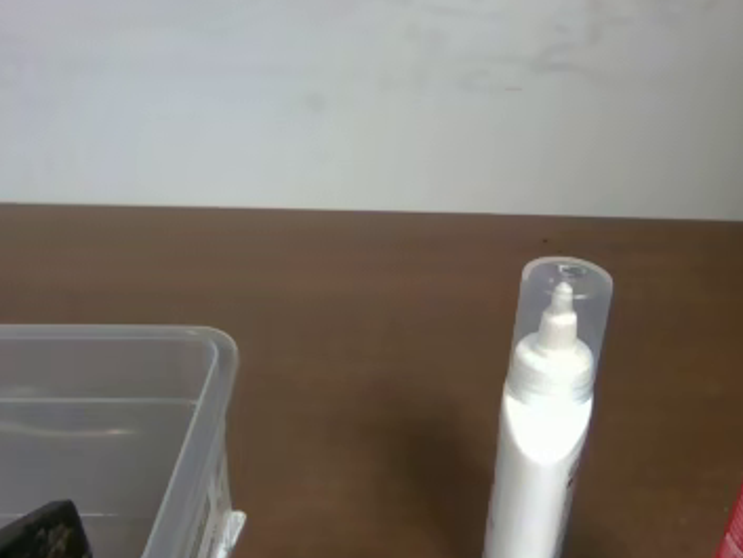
Tell me if the gripper is on the right or left side of the white spray bottle as shown in the photo. left
If we drive the gripper forward 6.5 in, do the fingertips stop short of the point where they'd be even with the white spray bottle? Reply YES or NO. NO
